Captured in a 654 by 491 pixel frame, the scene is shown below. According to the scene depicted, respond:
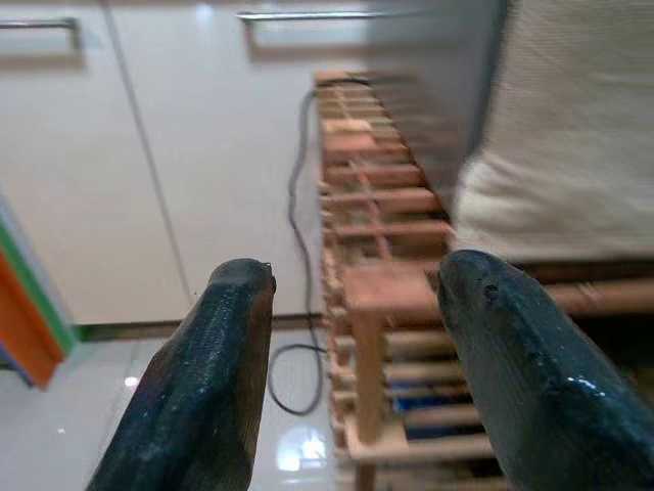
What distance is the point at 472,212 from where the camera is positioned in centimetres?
24.4

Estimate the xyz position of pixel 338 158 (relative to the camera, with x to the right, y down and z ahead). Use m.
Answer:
(0.014, -0.088, 0.437)

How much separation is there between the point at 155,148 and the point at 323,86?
31.1cm

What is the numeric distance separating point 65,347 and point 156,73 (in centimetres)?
71.0

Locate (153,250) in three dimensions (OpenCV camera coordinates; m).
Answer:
(-0.346, 0.019, 0.821)

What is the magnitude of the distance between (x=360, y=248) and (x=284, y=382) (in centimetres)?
67.2

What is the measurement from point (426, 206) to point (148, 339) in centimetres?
87.1

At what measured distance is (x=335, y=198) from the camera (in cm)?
35.5

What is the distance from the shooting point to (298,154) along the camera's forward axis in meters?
0.706

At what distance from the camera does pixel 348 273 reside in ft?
0.914

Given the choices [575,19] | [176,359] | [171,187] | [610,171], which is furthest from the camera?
[171,187]

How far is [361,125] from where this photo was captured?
48.2 centimetres

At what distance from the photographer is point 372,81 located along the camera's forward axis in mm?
582

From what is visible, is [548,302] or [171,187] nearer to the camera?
[548,302]

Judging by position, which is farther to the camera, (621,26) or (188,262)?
(188,262)

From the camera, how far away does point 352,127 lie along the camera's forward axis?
1.567ft

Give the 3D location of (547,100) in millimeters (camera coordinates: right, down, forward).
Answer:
(112, -70, 203)

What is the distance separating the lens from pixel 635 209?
0.232 metres

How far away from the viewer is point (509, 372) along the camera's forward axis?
0.223 feet

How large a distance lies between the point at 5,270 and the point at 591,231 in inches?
38.55

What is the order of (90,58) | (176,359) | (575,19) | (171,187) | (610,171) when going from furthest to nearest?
(171,187)
(90,58)
(610,171)
(575,19)
(176,359)

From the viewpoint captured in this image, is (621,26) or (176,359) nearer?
(176,359)

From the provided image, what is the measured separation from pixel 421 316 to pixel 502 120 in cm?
12.5
